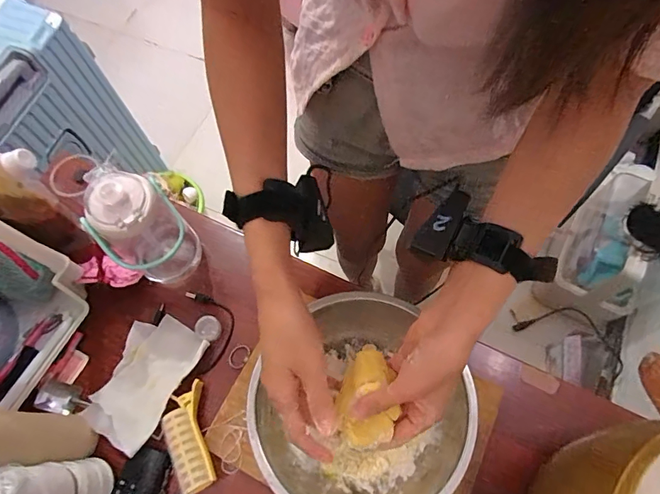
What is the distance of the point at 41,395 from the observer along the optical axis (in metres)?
0.48

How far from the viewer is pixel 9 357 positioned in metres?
0.53

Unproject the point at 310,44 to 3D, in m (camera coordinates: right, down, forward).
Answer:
(-0.022, -0.229, 0.479)

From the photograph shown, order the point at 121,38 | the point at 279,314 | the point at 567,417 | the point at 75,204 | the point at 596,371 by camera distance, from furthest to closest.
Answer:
the point at 121,38
the point at 596,371
the point at 75,204
the point at 567,417
the point at 279,314

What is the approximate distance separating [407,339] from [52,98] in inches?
36.99

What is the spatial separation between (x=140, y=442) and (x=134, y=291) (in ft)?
0.63

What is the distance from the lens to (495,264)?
13.62 inches

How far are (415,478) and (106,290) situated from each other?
17.14 inches

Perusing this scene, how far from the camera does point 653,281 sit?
1.09 meters

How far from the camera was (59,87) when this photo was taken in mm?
924

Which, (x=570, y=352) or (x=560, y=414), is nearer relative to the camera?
(x=560, y=414)

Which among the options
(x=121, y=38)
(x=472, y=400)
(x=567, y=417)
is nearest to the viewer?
(x=472, y=400)

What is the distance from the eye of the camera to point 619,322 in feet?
3.86

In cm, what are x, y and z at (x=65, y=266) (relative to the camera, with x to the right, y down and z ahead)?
(-30.4, 2.3, 49.2)

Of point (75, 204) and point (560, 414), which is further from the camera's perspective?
point (75, 204)

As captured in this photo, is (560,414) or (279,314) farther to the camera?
(560,414)

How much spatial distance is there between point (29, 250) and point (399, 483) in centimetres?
45.5

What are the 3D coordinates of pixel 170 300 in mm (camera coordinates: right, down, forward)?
(-206, 69, 551)

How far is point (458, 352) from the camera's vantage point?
13.42 inches

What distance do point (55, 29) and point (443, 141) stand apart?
0.87 meters

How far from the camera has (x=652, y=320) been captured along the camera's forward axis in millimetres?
1064

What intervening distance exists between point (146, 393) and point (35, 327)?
0.17m

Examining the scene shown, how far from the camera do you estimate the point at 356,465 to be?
44.7 cm
